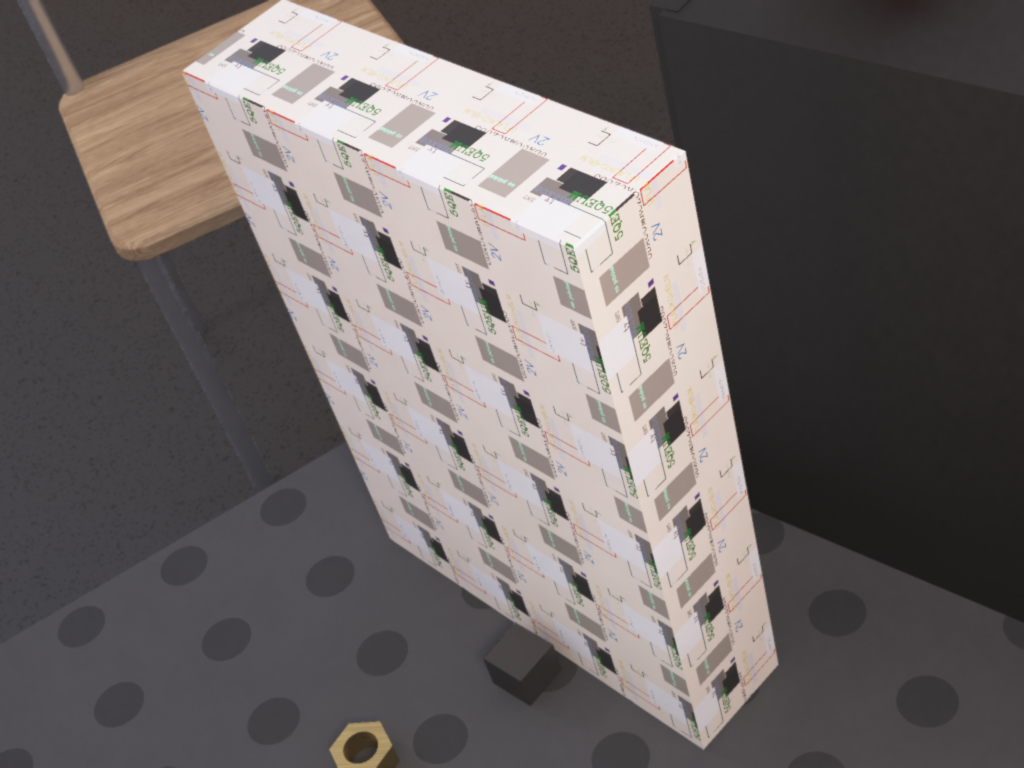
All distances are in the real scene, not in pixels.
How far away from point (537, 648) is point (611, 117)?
195.5cm

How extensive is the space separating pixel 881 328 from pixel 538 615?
21.1 centimetres

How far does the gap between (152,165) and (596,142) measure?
151.7cm

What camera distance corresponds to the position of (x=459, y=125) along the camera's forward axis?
1.723 feet

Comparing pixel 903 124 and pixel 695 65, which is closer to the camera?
pixel 903 124

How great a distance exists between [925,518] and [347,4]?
1.588 metres

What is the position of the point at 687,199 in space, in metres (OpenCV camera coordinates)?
(0.057, -0.060, 0.501)

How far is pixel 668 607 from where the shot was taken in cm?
59.7

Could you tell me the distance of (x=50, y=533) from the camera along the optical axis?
2.180 m

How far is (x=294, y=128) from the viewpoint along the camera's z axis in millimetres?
553

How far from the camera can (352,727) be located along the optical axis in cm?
70.2

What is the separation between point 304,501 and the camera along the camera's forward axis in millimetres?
826

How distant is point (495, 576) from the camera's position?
71.5cm

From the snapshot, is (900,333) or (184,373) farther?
(184,373)

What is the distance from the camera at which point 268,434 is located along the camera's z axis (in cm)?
222.0

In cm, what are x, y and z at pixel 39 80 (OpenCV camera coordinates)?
(-93.8, -60.3, 307.5)

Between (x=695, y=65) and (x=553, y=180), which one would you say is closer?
(x=553, y=180)
